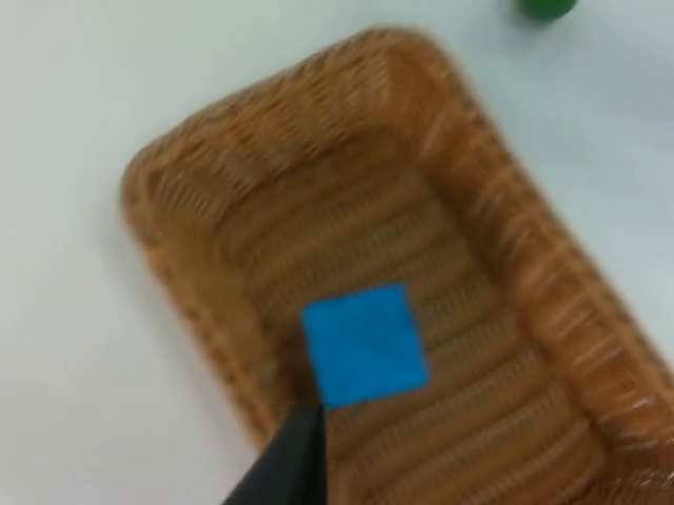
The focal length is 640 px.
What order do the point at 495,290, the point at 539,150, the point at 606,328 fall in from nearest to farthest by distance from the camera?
the point at 606,328 → the point at 495,290 → the point at 539,150

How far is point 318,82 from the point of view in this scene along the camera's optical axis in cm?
34.5

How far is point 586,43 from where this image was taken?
429mm

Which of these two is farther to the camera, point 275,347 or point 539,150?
point 539,150

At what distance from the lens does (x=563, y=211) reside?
15.43 inches

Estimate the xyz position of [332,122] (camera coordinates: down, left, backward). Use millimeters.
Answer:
(-80, 5, -364)

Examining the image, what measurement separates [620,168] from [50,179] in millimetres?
347

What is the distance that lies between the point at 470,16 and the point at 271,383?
10.95 inches

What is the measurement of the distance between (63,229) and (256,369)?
0.154 metres

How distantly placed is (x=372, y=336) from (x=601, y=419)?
141mm

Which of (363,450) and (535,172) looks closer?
(363,450)

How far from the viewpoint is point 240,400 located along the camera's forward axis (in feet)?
1.007

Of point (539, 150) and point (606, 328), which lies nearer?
point (606, 328)

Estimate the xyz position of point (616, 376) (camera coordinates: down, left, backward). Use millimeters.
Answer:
(58, -142, -336)

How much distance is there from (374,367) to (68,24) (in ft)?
0.995

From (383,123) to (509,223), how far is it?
97 mm

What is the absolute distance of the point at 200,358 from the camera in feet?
1.189

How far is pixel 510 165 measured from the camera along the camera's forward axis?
346 mm

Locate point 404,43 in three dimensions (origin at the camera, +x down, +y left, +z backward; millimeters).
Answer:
(-119, -35, -351)

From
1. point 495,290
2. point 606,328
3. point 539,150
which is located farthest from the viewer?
point 539,150

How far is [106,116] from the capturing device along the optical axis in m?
0.402

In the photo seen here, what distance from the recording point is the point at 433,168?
388 mm

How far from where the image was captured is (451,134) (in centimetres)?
36.7
